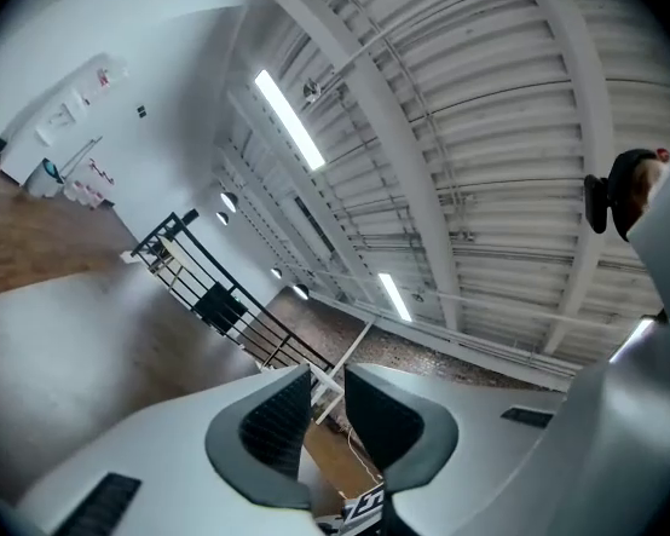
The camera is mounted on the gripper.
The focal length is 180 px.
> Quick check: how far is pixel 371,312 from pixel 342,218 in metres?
2.55 m
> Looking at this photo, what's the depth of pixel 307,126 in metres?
2.12 m
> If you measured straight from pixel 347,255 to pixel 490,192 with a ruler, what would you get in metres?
2.64 m
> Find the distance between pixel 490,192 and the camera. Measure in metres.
1.40 m
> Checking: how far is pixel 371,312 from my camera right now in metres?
4.54 m
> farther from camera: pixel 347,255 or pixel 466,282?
pixel 347,255
